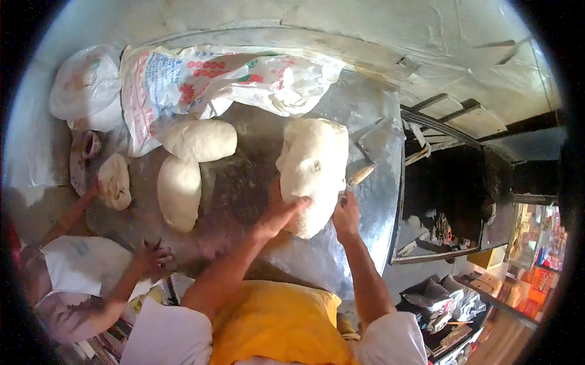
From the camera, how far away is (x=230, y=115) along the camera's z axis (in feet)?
1.776

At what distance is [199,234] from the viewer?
1.727ft

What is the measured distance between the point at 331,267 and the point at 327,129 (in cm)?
41.1

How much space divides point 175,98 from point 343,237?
680 millimetres

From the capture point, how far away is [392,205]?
1.791 ft

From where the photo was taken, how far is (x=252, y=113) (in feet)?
1.823

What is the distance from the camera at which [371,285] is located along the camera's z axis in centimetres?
35.4

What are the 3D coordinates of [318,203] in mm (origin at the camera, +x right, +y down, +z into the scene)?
(67, 39, 406)

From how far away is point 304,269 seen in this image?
21.08 inches

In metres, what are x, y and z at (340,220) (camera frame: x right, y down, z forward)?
(0.127, 0.085, 0.432)

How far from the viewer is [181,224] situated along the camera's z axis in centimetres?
46.8

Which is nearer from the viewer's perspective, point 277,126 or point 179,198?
point 179,198

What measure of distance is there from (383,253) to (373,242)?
60mm

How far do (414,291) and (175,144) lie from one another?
1980mm

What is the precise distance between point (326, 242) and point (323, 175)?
245 mm

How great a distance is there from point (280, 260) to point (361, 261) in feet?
0.826

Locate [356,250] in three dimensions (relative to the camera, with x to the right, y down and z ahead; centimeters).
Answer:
(16.0, 15.2, 39.6)

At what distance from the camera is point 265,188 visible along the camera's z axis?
1.838 feet

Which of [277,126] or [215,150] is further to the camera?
[277,126]

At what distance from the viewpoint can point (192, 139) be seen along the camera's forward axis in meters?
0.441
